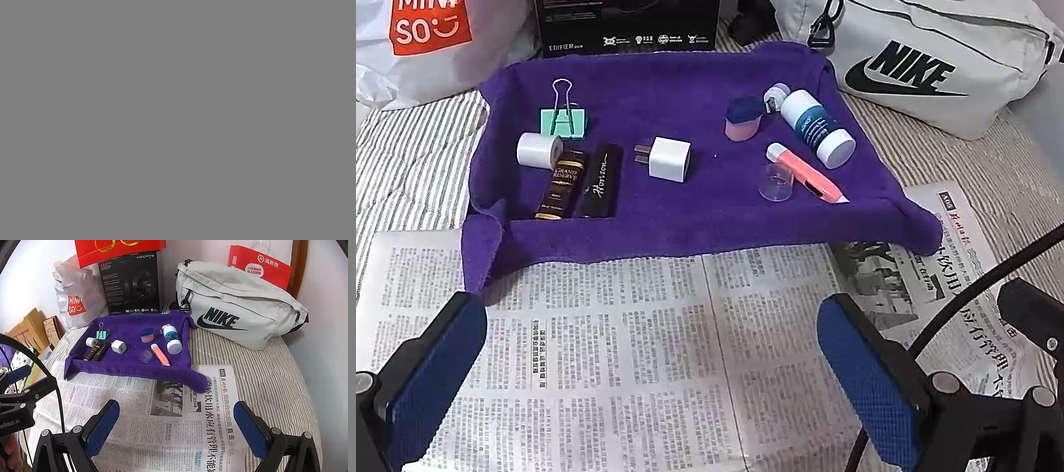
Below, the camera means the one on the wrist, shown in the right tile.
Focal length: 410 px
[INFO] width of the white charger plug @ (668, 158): 3.2 cm.
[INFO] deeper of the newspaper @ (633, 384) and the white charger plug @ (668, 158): The white charger plug.
